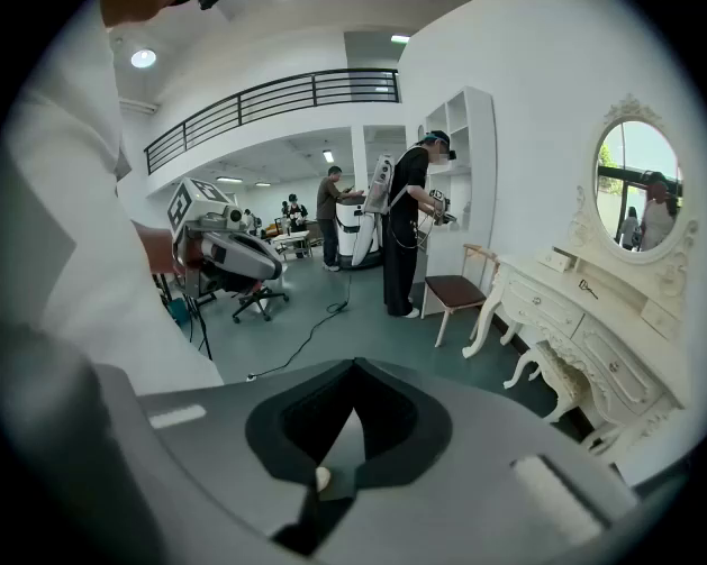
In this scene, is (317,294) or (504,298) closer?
(504,298)

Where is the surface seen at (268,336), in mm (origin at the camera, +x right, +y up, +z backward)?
(-905, -575, -1653)

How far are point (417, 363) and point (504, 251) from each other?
48.47 inches

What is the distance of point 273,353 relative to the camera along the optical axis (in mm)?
1451

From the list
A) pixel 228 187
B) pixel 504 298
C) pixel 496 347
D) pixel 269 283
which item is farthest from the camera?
pixel 228 187

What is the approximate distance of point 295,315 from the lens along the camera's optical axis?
1.958m

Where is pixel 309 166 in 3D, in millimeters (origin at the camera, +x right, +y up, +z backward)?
(-1362, 3585, -4568)

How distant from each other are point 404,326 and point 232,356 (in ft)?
5.738

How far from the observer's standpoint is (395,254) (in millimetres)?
1312

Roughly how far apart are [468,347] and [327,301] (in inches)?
63.31

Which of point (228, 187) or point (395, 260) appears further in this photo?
point (228, 187)

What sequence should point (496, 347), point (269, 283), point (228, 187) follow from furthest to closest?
point (228, 187) → point (269, 283) → point (496, 347)

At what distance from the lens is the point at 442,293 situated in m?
1.205

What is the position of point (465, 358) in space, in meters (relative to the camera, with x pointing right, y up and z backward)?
(0.897, -0.615, -1.149)

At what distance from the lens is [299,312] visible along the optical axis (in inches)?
78.13

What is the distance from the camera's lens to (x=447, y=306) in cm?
109.1

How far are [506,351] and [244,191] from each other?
23.901ft

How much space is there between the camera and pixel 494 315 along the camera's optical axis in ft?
4.544

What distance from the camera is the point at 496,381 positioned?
916 mm

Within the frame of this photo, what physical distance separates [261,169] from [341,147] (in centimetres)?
262.4

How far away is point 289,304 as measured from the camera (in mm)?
2154

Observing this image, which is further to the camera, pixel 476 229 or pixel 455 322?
pixel 455 322

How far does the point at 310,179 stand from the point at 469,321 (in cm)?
556.5
